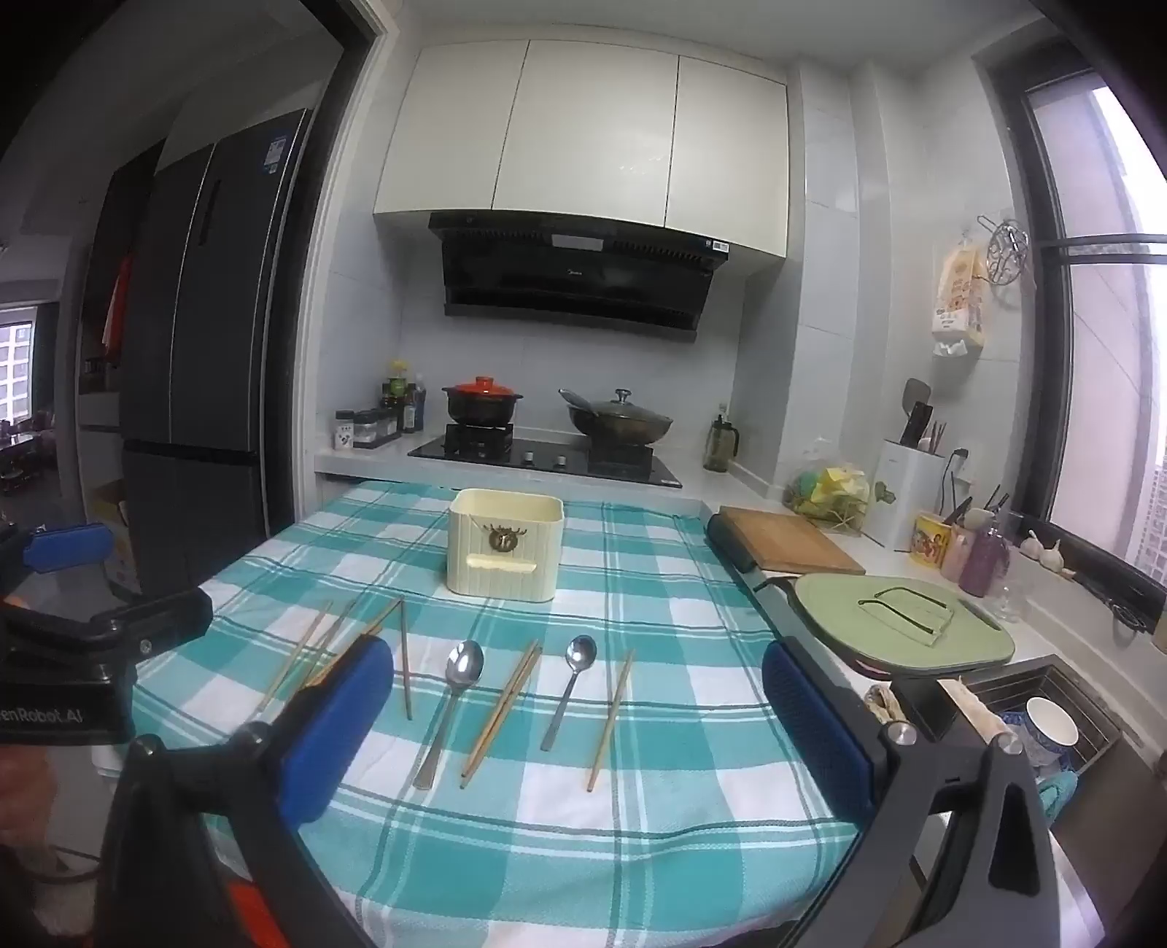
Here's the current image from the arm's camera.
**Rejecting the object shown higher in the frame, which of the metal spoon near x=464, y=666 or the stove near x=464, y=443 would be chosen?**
the metal spoon

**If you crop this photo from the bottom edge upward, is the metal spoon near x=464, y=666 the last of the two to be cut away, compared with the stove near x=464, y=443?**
no

